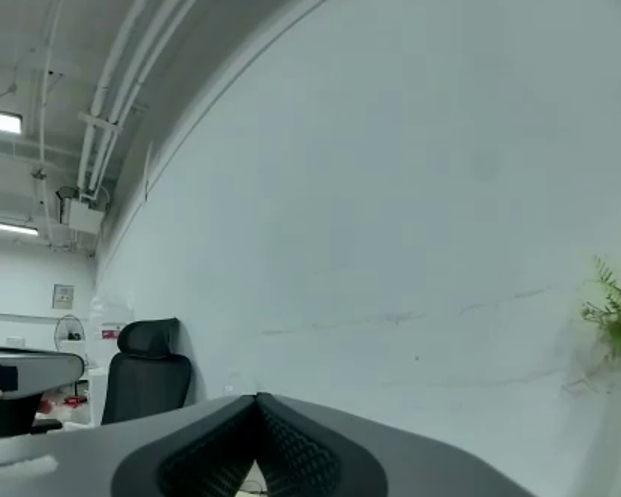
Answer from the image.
[request] So how much further back is point column 81, row 347 than point column 362, row 388, then? A rough figure will do.
[reply] 107 cm.
[request] How far off is point column 113, row 406 from whoever took this picture? A rough figure will do.
[reply] 55 cm.
[request] Which is farther out, point column 131, row 209 or point column 237, row 170?
[reply] Point column 131, row 209.
[request] camera to point column 402, row 215 distance pls
A rough figure will do.
[reply] 38 cm.
